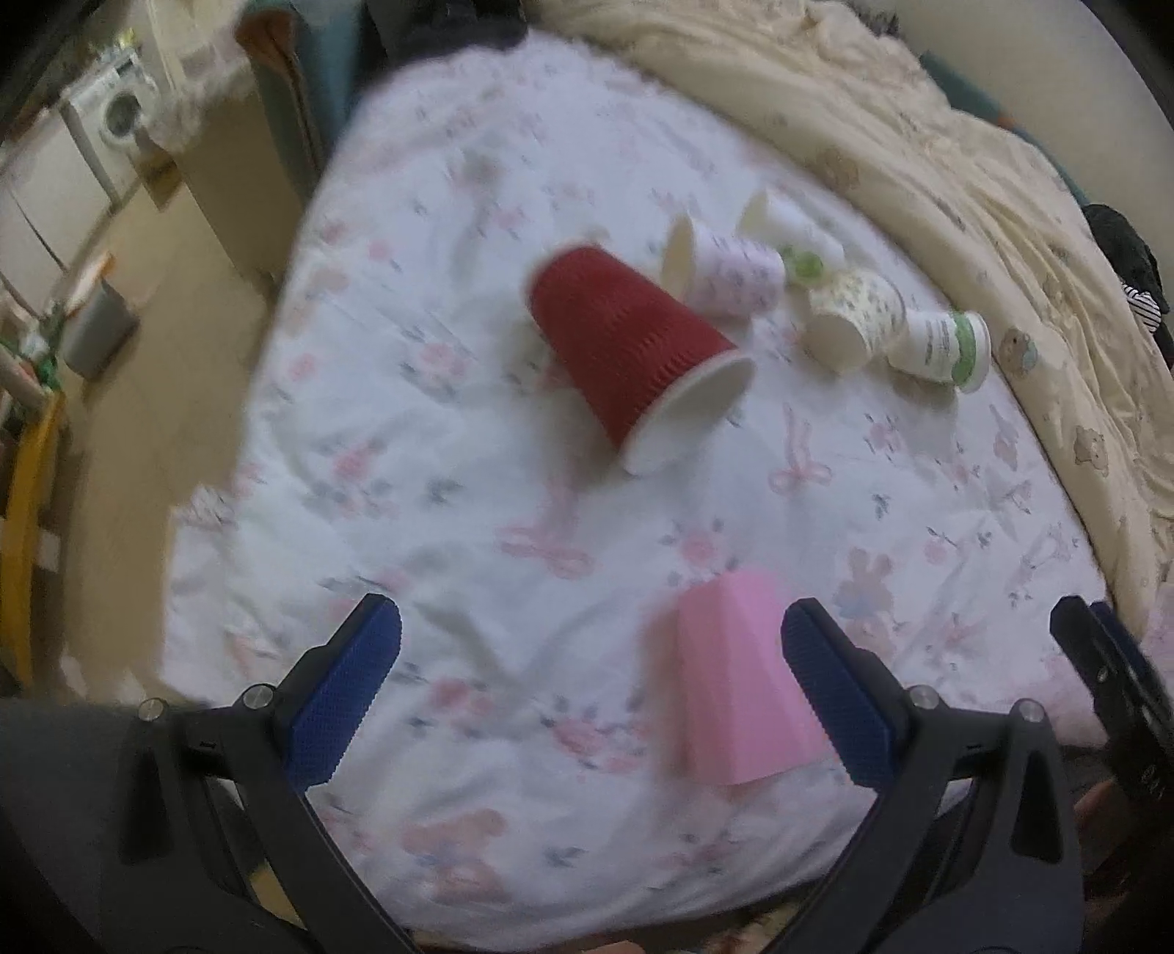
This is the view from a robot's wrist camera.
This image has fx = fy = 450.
what is distance between the red paper cup at 658,376 and the floral bedsheet at 511,796
Round it. Tell me briefly. About 0.21 m apart.
Any idea how wide the red paper cup at 658,376 is? Round it. Tell me briefly. About 0.07 m, judging by the image.
